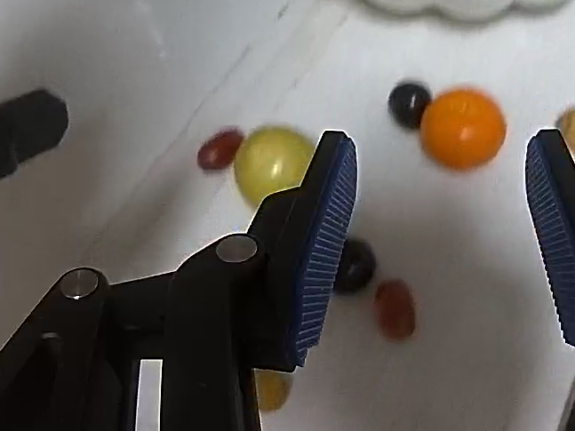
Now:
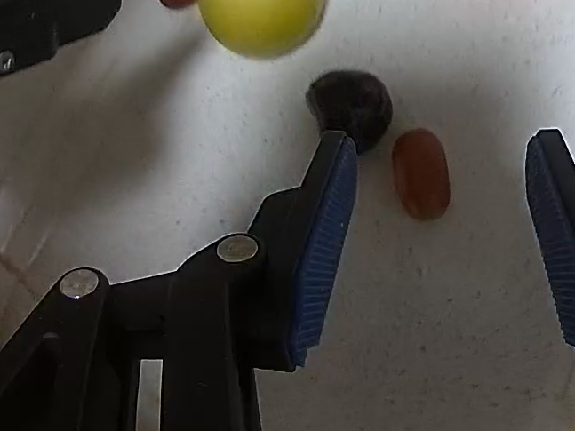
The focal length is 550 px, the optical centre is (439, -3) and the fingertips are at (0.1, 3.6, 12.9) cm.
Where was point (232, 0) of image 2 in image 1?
[263, 181]
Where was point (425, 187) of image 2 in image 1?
[397, 315]
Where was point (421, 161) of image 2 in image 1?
[396, 300]
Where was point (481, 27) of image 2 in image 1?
[444, 204]
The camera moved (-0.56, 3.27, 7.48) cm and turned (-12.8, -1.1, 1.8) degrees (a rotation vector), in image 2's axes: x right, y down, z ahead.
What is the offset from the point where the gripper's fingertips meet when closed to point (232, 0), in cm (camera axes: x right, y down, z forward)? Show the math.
Same point in image 1: (263, 181)
Lens distortion: too large to triangulate
Estimated depth ~ 18.0 cm
Right of the camera ~ -7.1 cm
Down from the camera ~ 0.1 cm
Offset = (right, down, depth) - fingertips = (-7.1, 0.1, 18.0) - (0.1, 3.6, 12.9) = (-7.2, -3.5, 5.1) cm
Would closing now pinch that exact spot? no
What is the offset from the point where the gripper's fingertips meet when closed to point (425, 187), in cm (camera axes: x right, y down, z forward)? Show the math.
Same point in image 1: (397, 315)
Lens distortion: too large to triangulate
Estimated depth ~ 16.0 cm
Right of the camera ~ -0.4 cm
Down from the camera ~ 5.7 cm
Offset = (right, down, depth) - fingertips = (-0.4, 5.7, 16.0) - (0.1, 3.6, 12.9) = (-0.5, 2.1, 3.1) cm
Would closing now pinch that exact spot? no
